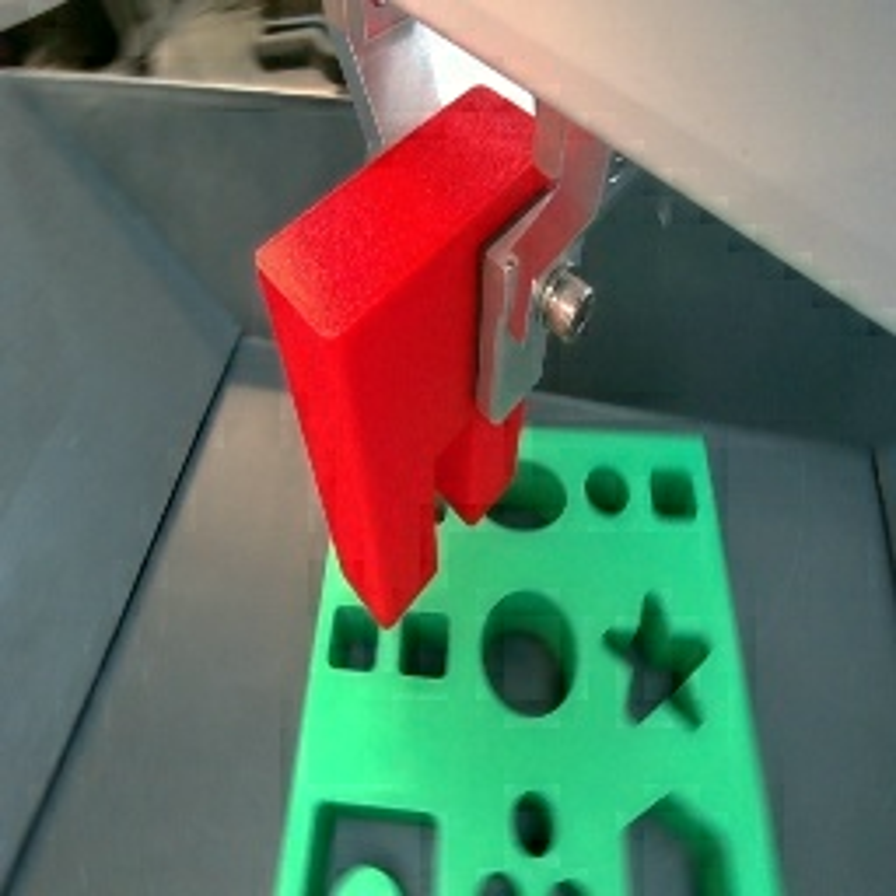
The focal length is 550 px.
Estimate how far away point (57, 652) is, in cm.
33.6
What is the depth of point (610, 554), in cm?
31.7
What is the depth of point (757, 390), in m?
0.387
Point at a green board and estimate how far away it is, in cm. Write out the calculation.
Location: (572, 673)
Endpoints: (313, 663), (740, 663)
Apparent size = 740 − 313 = 427 px
Physical size ≈ 22.9 cm
Depth = focal length × physical size ÷ apparent size = 550 × 22.9 ÷ 427 = 29.5 cm
